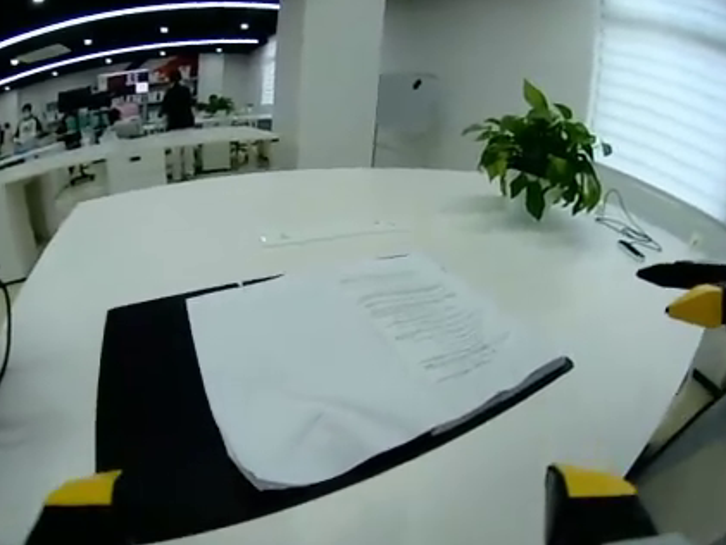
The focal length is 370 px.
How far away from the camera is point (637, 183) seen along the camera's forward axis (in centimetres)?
183.2

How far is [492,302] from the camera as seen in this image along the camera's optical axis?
0.464 metres

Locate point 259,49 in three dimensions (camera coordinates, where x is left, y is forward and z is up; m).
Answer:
(2.028, 6.298, 4.708)

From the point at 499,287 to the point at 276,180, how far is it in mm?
749

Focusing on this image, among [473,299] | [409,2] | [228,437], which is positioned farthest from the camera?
[409,2]

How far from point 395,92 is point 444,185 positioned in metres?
2.760

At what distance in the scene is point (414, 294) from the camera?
0.466m

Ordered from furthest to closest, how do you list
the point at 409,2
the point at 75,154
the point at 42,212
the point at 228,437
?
the point at 409,2, the point at 42,212, the point at 75,154, the point at 228,437

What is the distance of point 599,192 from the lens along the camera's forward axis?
2.840ft

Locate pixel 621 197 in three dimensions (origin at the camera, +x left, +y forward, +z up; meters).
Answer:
(-1.740, 1.954, 0.549)

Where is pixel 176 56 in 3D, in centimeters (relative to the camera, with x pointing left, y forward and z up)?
(362.6, 570.3, 452.7)

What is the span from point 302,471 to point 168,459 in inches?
4.20

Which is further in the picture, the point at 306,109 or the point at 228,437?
the point at 306,109

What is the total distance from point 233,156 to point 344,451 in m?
5.251

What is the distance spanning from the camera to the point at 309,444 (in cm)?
25.1

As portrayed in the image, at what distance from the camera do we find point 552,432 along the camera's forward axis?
28.2 cm

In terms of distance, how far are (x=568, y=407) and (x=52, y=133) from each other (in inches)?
257.07

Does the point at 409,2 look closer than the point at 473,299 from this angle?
No

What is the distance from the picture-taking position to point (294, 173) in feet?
3.778

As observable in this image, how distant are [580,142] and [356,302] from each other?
0.794 metres

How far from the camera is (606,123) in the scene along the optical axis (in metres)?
1.936

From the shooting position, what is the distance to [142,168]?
1.933 meters

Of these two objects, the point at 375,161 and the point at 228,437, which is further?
the point at 375,161
